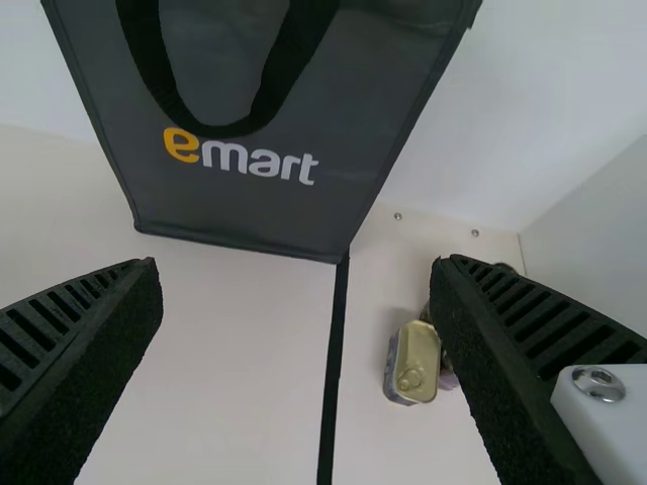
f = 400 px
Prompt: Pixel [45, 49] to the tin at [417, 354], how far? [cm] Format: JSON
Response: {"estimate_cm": 58.7}

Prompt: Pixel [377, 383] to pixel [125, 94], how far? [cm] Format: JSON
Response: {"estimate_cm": 43.2}

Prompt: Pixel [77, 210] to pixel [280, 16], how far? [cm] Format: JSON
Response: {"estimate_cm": 43.6}

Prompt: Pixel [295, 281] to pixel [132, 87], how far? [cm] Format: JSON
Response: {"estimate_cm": 32.0}

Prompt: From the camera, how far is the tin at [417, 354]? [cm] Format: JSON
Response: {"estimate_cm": 49.8}

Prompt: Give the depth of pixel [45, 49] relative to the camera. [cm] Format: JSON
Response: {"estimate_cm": 47.4}

